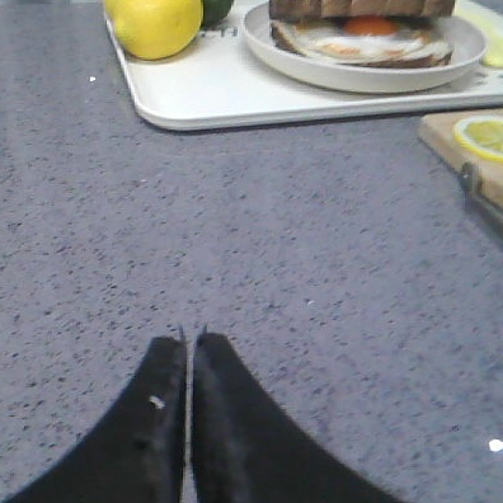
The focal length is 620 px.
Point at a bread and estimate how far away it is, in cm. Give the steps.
Position in the image: (290, 8)
Opposite edges: (269, 9), (453, 2)
Span in pixels = √((453 - 269)² + (9 - 2)²) = 184 px
Actual span ≈ 14.7 cm
Depth = focal length · actual span / span in pixels = 620 · 14.7 / 184 = 49.5 cm
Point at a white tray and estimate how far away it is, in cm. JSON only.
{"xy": [210, 87], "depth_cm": 48.3}
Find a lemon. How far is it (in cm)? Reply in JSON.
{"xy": [493, 137], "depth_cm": 38.6}
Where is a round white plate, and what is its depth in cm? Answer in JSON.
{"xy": [468, 40], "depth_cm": 53.0}
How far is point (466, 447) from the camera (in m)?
0.226
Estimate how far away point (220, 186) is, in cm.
36.5
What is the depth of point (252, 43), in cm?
49.7
